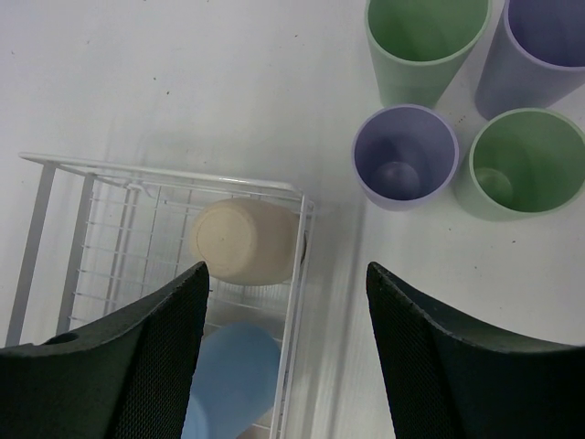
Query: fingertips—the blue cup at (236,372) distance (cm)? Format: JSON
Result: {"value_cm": 14.0}
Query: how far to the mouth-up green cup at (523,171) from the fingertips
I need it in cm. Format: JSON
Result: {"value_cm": 27.8}
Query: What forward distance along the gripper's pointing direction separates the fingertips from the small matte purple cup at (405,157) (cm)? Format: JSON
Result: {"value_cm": 19.6}
